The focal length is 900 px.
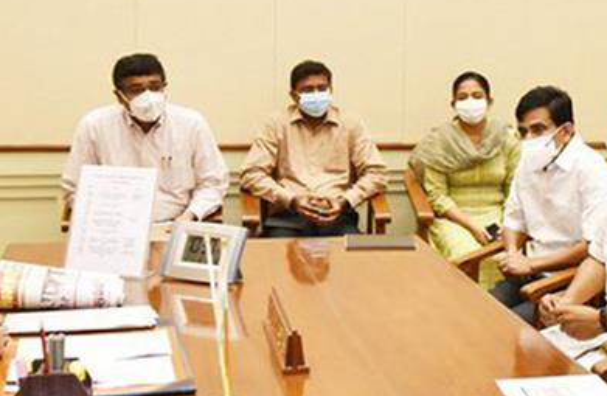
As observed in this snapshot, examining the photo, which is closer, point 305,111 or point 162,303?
point 162,303

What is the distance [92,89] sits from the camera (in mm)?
4361

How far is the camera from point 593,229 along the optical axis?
3.22 meters

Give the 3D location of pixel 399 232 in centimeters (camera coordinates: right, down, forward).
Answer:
(52, 18, 486)

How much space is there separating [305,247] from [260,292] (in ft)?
1.80

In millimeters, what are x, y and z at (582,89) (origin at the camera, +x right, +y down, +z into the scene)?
(1541, -600, 4918)

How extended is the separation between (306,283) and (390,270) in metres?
0.28

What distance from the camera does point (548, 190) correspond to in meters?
3.48

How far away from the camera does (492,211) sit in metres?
4.32

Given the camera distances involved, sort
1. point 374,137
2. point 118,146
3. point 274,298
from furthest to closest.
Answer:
1. point 374,137
2. point 118,146
3. point 274,298

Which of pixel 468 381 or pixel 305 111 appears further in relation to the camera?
pixel 305 111

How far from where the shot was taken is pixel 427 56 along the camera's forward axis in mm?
4716

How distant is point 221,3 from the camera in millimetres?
4437

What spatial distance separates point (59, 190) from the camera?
4.39 m

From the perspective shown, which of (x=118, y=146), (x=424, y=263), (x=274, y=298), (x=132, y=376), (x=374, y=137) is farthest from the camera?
(x=374, y=137)

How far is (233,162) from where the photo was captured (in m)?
4.56

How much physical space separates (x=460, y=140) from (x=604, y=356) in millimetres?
2055

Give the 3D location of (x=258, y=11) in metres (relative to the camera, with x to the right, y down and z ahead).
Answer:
(-0.23, -0.94, 4.48)

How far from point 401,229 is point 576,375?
313 centimetres

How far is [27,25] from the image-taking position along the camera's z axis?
14.0ft

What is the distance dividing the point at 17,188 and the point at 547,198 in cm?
248

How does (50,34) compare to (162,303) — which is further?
(50,34)

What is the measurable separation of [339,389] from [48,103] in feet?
10.1
